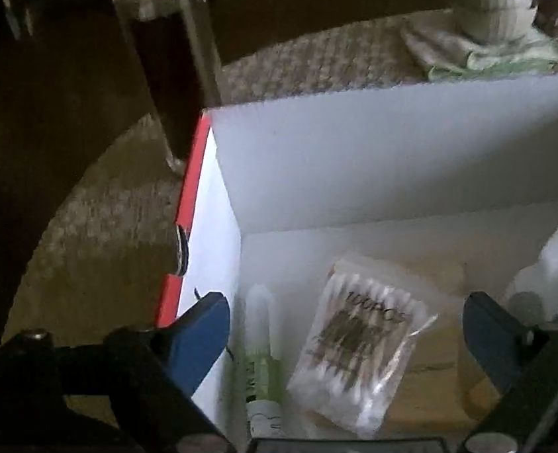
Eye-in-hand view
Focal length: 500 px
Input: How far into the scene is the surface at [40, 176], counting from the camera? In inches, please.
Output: 53.0
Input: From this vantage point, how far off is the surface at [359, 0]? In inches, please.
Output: 64.1
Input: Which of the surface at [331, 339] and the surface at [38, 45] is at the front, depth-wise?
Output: surface at [331, 339]
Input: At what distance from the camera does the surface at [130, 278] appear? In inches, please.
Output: 13.6
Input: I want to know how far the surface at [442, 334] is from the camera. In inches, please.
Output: 9.4
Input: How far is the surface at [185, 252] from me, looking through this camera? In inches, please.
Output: 8.6
